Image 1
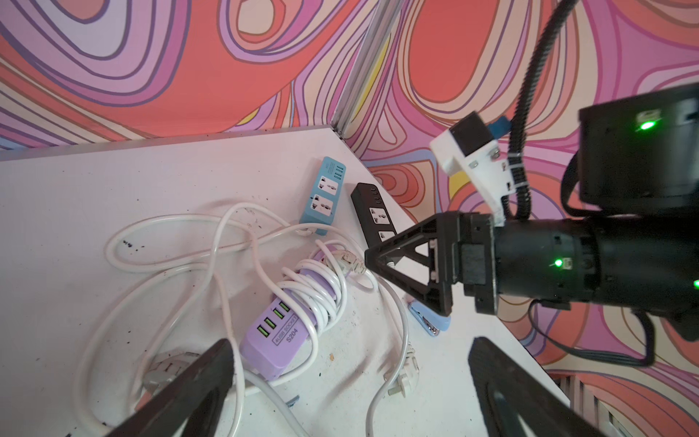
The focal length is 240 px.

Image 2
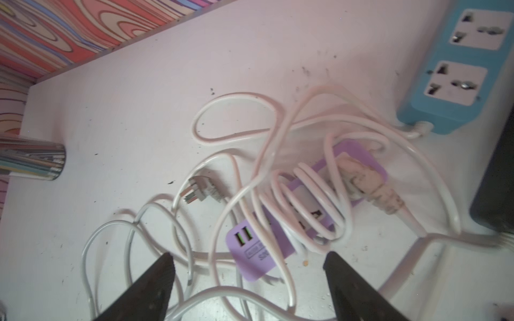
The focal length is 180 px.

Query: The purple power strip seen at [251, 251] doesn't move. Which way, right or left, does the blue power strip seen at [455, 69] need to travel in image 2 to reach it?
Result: left
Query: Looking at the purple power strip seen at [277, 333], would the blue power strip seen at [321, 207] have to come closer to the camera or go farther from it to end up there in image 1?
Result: closer
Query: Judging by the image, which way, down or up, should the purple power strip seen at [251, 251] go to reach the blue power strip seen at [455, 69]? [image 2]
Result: up
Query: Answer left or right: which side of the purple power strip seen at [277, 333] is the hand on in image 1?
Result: right
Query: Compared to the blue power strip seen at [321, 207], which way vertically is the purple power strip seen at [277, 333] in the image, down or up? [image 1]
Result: down
